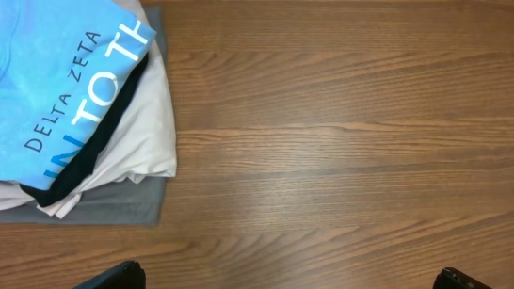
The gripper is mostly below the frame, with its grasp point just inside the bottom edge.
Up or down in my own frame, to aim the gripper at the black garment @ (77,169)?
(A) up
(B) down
B
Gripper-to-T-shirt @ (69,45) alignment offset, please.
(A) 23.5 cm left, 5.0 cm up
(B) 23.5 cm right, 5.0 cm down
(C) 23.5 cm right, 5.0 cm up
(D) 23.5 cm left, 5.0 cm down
A
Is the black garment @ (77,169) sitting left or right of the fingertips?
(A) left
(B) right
A
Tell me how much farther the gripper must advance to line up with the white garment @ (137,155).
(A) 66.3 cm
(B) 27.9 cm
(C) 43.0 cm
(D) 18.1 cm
B
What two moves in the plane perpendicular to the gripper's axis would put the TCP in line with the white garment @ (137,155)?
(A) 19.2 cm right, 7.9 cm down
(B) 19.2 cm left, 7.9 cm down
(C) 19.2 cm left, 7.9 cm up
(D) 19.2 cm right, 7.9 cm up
B
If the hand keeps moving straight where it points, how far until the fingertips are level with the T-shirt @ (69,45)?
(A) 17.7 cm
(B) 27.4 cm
B
